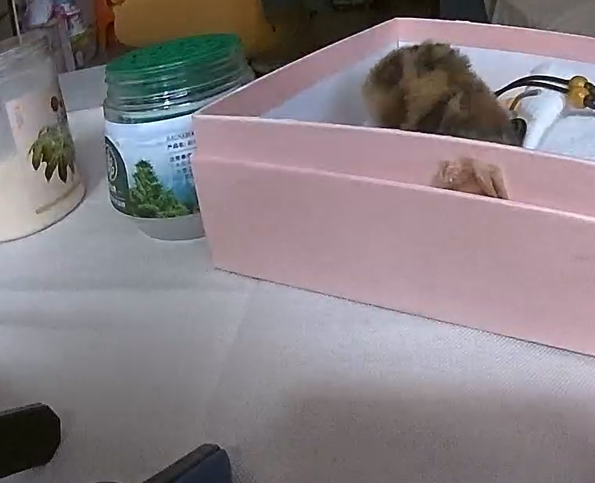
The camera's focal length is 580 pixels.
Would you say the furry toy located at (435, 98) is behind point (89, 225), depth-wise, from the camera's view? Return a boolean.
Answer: false
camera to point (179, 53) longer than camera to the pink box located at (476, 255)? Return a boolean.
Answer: true
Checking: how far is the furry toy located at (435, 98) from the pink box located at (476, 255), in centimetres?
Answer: 6.2
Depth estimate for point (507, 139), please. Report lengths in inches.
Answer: 7.2
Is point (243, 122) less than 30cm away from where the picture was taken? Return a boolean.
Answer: true
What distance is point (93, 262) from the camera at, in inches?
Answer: 10.6
